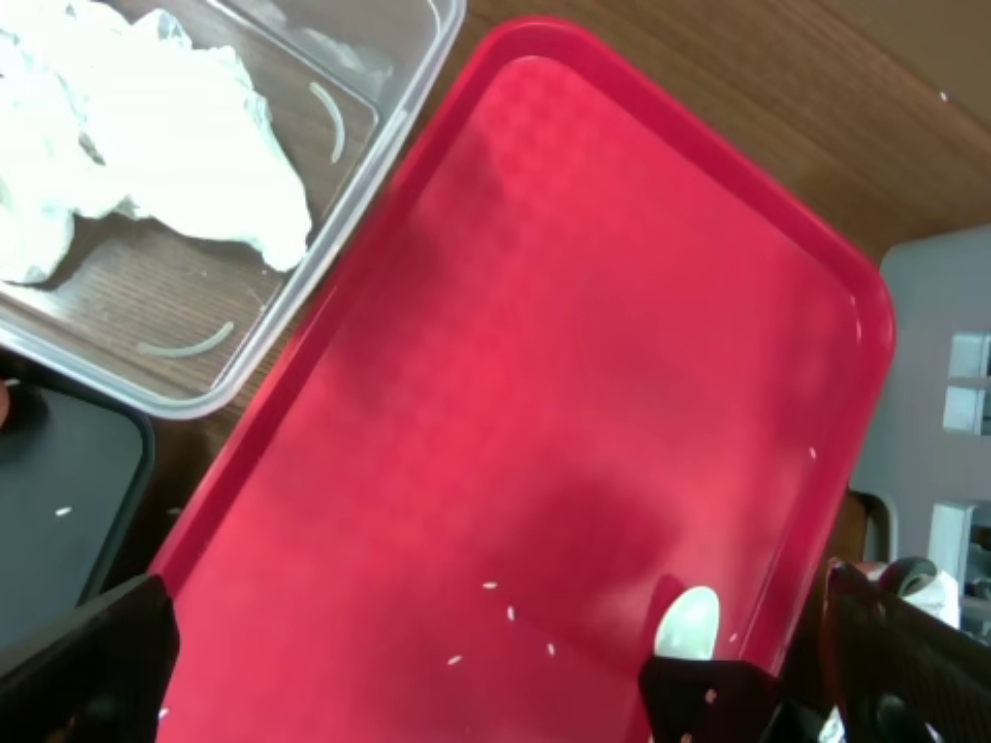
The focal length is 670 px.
**Question:** In the direction the gripper is pointing, how far off is the red tray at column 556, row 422 (cm)? Reply in plain English.
**Answer:** 22.3 cm or so.

**Question:** Sideways move to line up with the red tray, please. Give it in cm. Reply in plain English.
**Answer:** Maybe 2.6 cm right.

